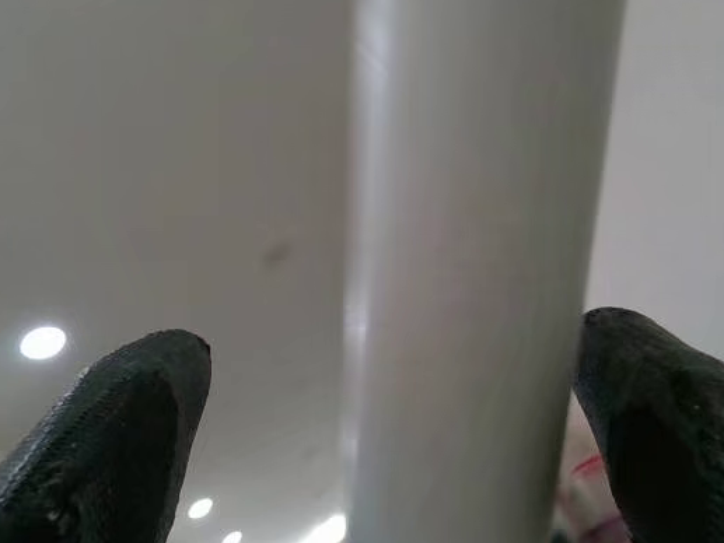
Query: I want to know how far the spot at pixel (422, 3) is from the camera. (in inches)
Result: 2.7 inches
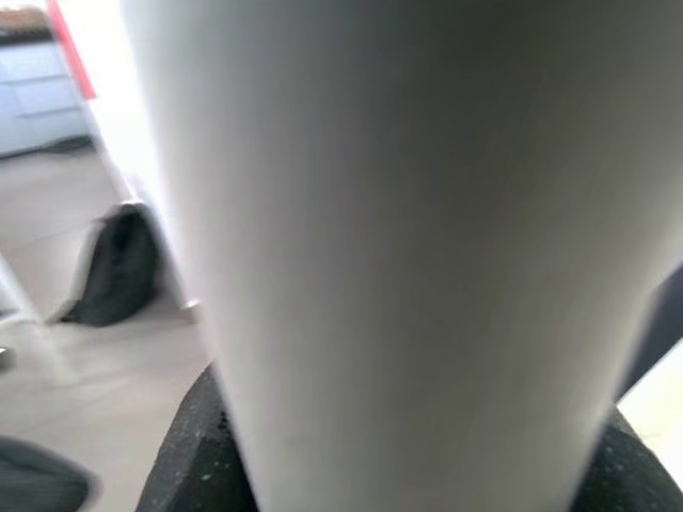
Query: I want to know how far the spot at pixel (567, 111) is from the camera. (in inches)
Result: 1.7 inches
